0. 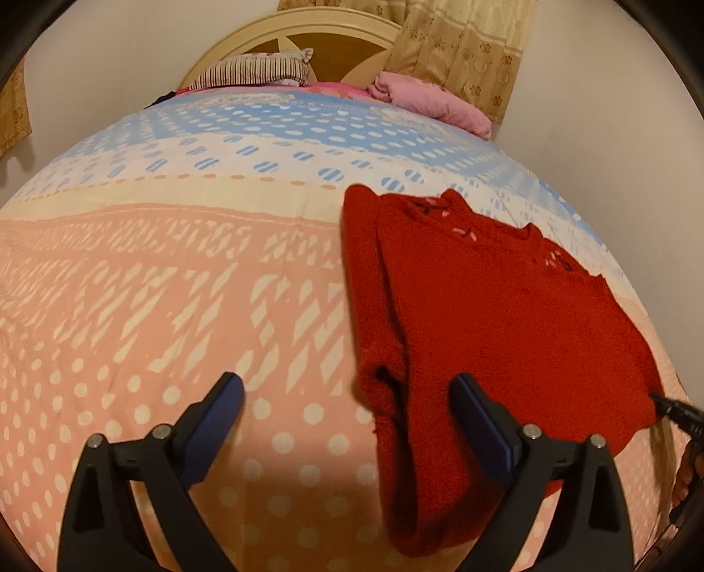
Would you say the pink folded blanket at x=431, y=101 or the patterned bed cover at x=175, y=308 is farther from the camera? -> the pink folded blanket
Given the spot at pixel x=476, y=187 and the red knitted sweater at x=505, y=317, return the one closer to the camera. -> the red knitted sweater at x=505, y=317
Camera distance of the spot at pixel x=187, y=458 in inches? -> 2.4 inches
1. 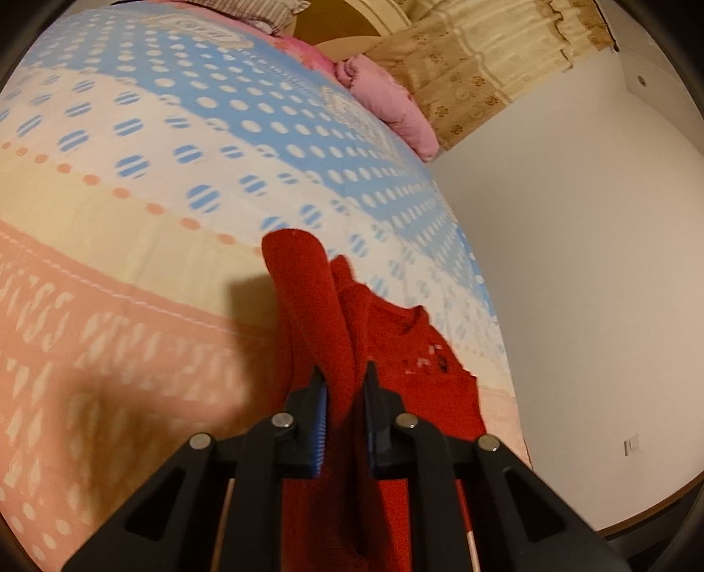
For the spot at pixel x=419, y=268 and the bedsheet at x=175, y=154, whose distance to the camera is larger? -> the spot at pixel x=419, y=268
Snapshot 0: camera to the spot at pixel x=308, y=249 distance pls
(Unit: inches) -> 7.4 inches
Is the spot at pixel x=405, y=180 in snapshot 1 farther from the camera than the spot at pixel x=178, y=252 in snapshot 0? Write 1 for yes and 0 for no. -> 1
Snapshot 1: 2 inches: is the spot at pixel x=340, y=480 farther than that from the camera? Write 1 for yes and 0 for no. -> 1
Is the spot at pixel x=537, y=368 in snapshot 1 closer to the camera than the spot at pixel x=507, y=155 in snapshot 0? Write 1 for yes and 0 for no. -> 0
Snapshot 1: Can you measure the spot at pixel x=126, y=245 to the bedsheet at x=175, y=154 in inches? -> 4.2 inches
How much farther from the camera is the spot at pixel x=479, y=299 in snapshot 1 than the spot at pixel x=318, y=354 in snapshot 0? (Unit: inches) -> 20.3 inches
